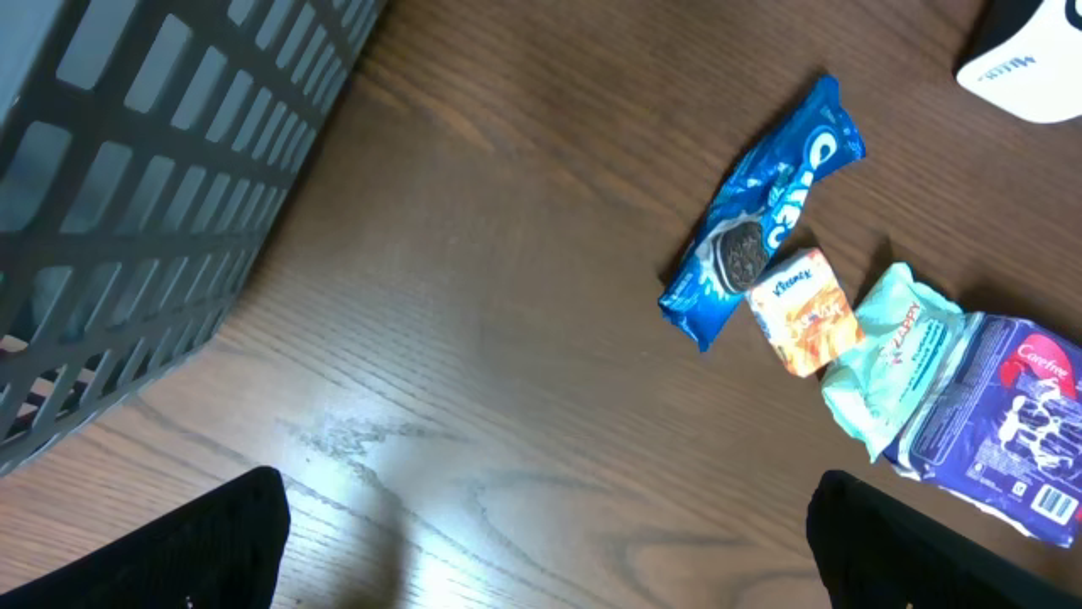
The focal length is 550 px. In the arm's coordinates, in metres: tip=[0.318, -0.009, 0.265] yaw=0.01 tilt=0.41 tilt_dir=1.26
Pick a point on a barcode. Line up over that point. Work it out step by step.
Barcode: pixel (1054, 504)
Going straight down, the gripper lands at: (486, 329)
Error right in the image: about 0.373 m
Error up in the image: about -0.111 m
Image right, in the arm's axes = (cos(yaw), sin(yaw)) = (cos(0.01), sin(0.01)) = (1.000, 0.010)
Image up, in the arm's axes = (-sin(yaw), cos(yaw)) = (-0.010, 1.000)
Move = error right * image right + error up * image up = 0.373 * (1.000, 0.010) + (-0.111) * (-0.010, 1.000) = (0.374, -0.107) m
Goal = tip + move = (0.318, -0.009) + (0.374, -0.107) = (0.692, -0.116) m
Distance to move = sqrt(0.374^2 + (-0.107)^2) = 0.389 m
Lined up already (within 0.02 m)? 0.389 >= 0.02, so no
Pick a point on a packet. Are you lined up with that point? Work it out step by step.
Packet: pixel (814, 144)
Going straight down, the gripper lands at: (486, 329)
Error right in the image: about 0.201 m
Error up in the image: about 0.120 m
Image right, in the arm's axes = (cos(yaw), sin(yaw)) = (cos(0.01), sin(0.01)) = (1.000, 0.010)
Image up, in the arm's axes = (-sin(yaw), cos(yaw)) = (-0.010, 1.000)
Move = error right * image right + error up * image up = 0.201 * (1.000, 0.010) + 0.120 * (-0.010, 1.000) = (0.200, 0.122) m
Goal = tip + move = (0.318, -0.009) + (0.200, 0.122) = (0.518, 0.113) m
Distance to move = sqrt(0.200^2 + 0.122^2) = 0.234 m
Lined up (within 0.02 m)? 0.234 >= 0.02, so no
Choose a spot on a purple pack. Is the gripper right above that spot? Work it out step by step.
Purple pack: pixel (989, 438)
Going straight down, the gripper lands at: (486, 329)
Error right in the image: about 0.320 m
Error up in the image: about -0.064 m
Image right, in the arm's axes = (cos(yaw), sin(yaw)) = (cos(0.01), sin(0.01)) = (1.000, 0.010)
Image up, in the arm's axes = (-sin(yaw), cos(yaw)) = (-0.010, 1.000)
Move = error right * image right + error up * image up = 0.320 * (1.000, 0.010) + (-0.064) * (-0.010, 1.000) = (0.321, -0.061) m
Goal = tip + move = (0.318, -0.009) + (0.321, -0.061) = (0.639, -0.070) m
Distance to move = sqrt(0.321^2 + (-0.061)^2) = 0.327 m
Lined up (within 0.02 m)? 0.327 >= 0.02, so no
